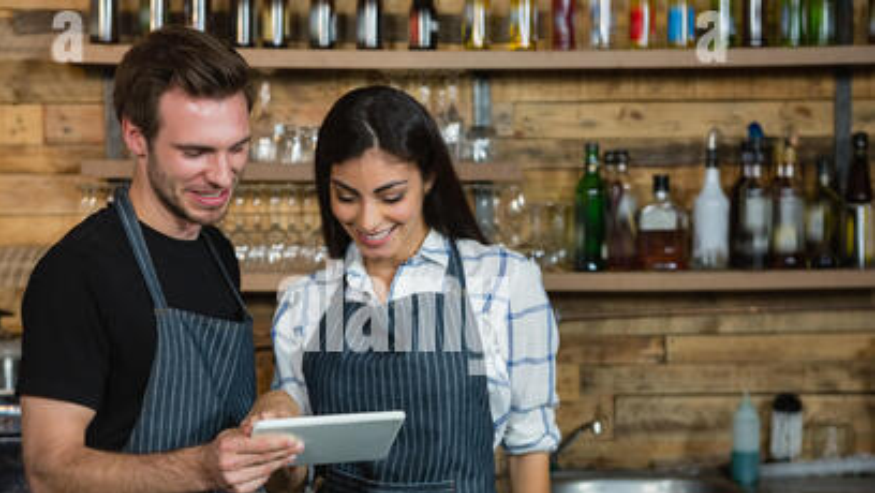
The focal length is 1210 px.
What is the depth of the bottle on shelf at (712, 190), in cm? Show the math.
Endpoints: (713, 128), (710, 269)
Physical size ≈ 38.7 cm
Size in the image = √((713 − 710)² + (269 − 128)²) = 141 px
Depth = focal length × physical size ÷ size in the image = 1210 × 38.7 ÷ 141 = 332.1 cm
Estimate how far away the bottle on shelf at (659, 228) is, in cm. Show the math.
Endpoints: (663, 173), (662, 270)
Physical size ≈ 26.7 cm
Size in the image = √((663 − 662)² + (270 − 173)²) = 97 px
Depth = focal length × physical size ÷ size in the image = 1210 × 26.7 ÷ 97 = 333.1 cm
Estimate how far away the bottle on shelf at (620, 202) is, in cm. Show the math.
Endpoints: (619, 149), (623, 269)
Physical size ≈ 33.4 cm
Size in the image = √((623 − 619)² + (269 − 149)²) = 120 px
Depth = focal length × physical size ÷ size in the image = 1210 × 33.4 ÷ 120 = 336.8 cm
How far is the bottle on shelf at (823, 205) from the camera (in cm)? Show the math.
Endpoints: (824, 156), (822, 269)
Physical size ≈ 31.4 cm
Size in the image = √((824 − 822)² + (269 − 156)²) = 113 px
Depth = focal length × physical size ÷ size in the image = 1210 × 31.4 ÷ 113 = 336.2 cm
